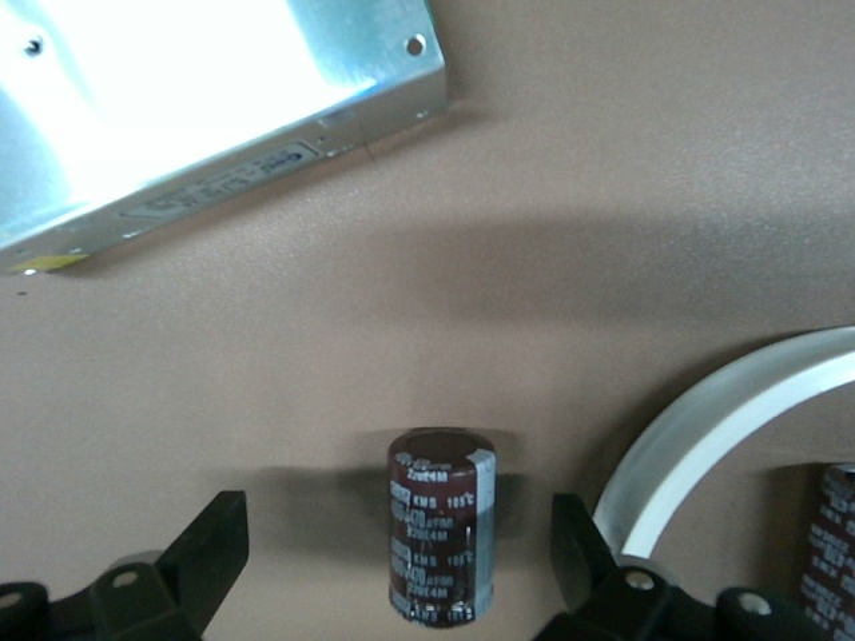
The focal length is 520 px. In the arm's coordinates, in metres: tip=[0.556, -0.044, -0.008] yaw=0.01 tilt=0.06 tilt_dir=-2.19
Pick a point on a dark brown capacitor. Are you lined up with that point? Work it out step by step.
Dark brown capacitor: pixel (441, 536)
Where the gripper would land: (399, 521)
Error right in the image ≈ 0.014 m
Error up in the image ≈ 0.014 m (measured parallel to the ground, though from here the point appears below the landing spot)
Image right, in the arm's axes = (cos(yaw), sin(yaw)) = (cos(0.01), sin(0.01)) = (1.000, 0.010)
Image up, in the arm's axes = (-sin(yaw), cos(yaw)) = (-0.010, 1.000)
Move = error right × image right + error up × image up = 0.014 × (1.000, 0.010) + 0.014 × (-0.010, 1.000) = (0.014, 0.014) m
New position = tip + move = (0.556, -0.044) + (0.014, 0.014) = (0.570, -0.030) m
Distance to move = √(0.014² + 0.014²) = 0.01980 m
Lined up (within 0.02 m)? 0.01980 < 0.02, so yes
